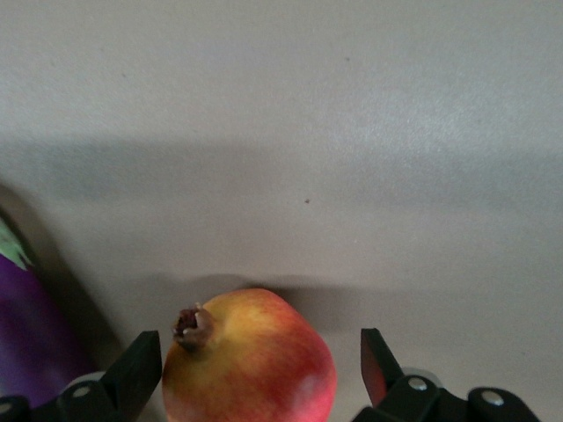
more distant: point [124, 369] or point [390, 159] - Point [390, 159]
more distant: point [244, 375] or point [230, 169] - Point [230, 169]
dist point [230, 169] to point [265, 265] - 5.5 centimeters
